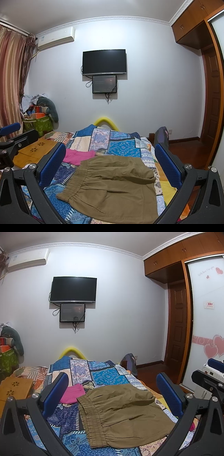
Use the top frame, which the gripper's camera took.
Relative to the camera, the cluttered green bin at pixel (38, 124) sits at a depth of 1427 millimetres.
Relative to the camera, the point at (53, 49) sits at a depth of 1666 millimetres.
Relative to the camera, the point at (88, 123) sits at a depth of 1854 millimetres.
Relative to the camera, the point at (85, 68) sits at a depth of 1639 millimetres.
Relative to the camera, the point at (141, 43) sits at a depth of 1580 millimetres.
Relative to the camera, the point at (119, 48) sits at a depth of 1621 millimetres.
